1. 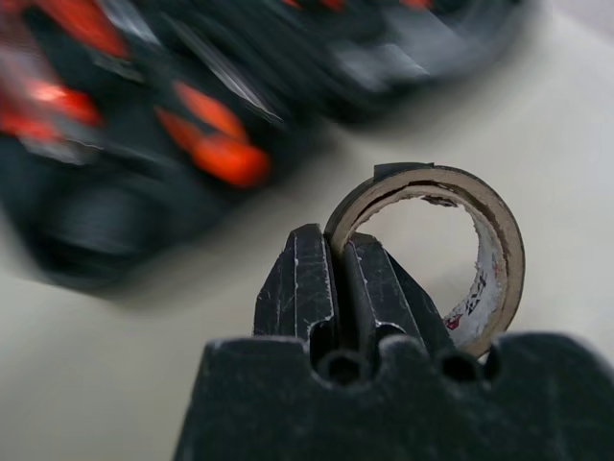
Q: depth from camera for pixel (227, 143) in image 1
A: around 16.7 cm
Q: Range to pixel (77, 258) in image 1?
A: around 14.6 cm
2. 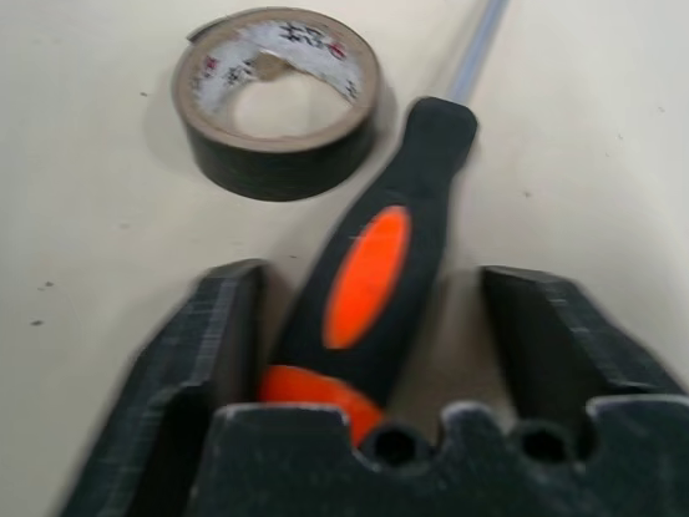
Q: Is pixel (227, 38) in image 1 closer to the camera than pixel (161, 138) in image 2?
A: no
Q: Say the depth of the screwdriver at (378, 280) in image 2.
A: around 9.6 cm
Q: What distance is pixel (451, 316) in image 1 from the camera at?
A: around 12.2 cm
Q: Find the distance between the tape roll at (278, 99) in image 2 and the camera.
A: around 13.2 cm
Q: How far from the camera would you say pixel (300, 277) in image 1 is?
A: around 7.4 cm
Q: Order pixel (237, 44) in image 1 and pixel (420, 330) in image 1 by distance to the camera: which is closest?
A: pixel (420, 330) in image 1
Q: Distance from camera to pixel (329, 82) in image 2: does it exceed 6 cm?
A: yes
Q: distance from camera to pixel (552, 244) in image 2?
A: around 11.6 cm
